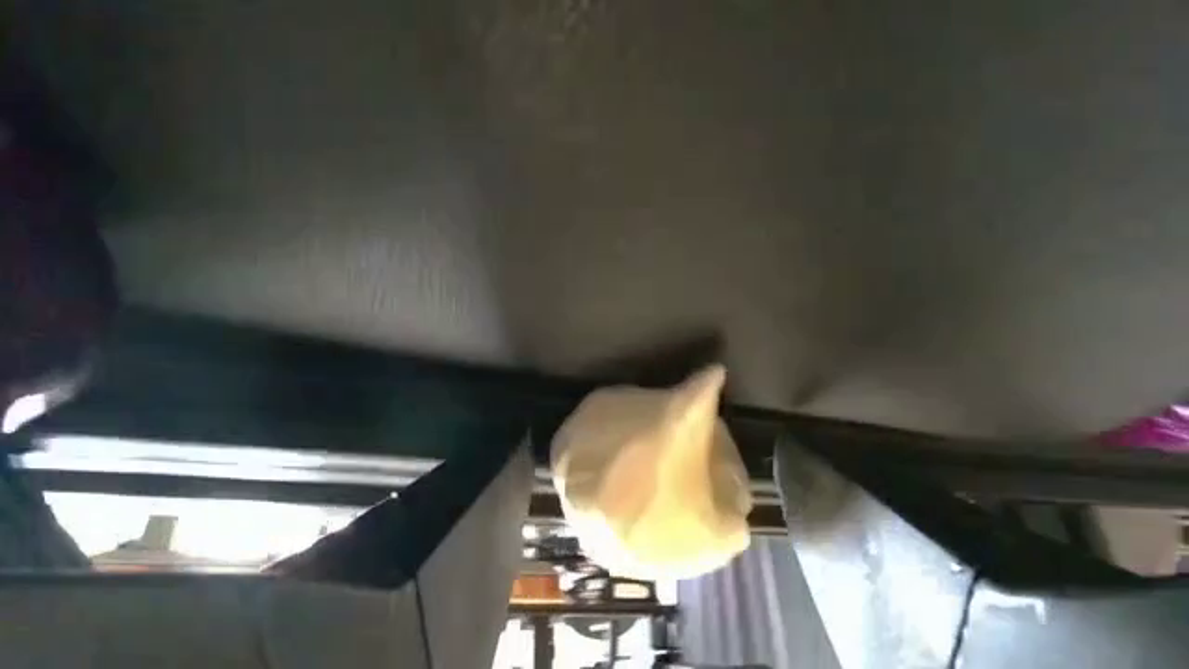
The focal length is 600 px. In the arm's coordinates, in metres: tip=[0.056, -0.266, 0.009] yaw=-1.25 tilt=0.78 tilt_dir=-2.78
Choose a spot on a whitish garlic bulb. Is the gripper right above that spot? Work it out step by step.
Whitish garlic bulb: pixel (649, 472)
Where the gripper would land: (655, 446)
Error right in the image ≈ -0.002 m
Error up in the image ≈ 0.013 m, ignoring height (the point only appears below the landing spot because of the viewpoint)
Image right, in the arm's axes = (cos(yaw), sin(yaw)) = (cos(-1.25), sin(-1.25)) = (0.315, -0.949)
Image up, in the arm's axes = (-sin(yaw), cos(yaw)) = (0.949, 0.315)
Move = error right × image right + error up × image up = -0.002 × (0.315, -0.949) + 0.013 × (0.949, 0.315) = (0.012, 0.006) m
Goal = tip + move = (0.056, -0.266) + (0.012, 0.006) = (0.068, -0.260) m
Distance to move = √(0.012² + 0.006²) = 0.013 m
Lined up (within 0.02 m)? 0.013 < 0.02, so yes
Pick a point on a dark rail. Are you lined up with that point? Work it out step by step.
Dark rail: pixel (298, 372)
Where the gripper would land: (655, 446)
Error right in the image ≈ -0.059 m
Error up in the image ≈ 0.015 m
Image right, in the arm's axes = (cos(yaw), sin(yaw)) = (cos(-1.25), sin(-1.25)) = (0.315, -0.949)
Image up, in the arm's axes = (-sin(yaw), cos(yaw)) = (0.949, 0.315)
Move = error right × image right + error up × image up = -0.059 × (0.315, -0.949) + 0.015 × (0.949, 0.315) = (-0.004, 0.061) m
Goal = tip + move = (0.056, -0.266) + (-0.004, 0.061) = (0.052, -0.205) m
Distance to move = √((-0.004)² + 0.061²) = 0.061 m
Lined up (within 0.02 m)? 0.061 ≥ 0.02, so no
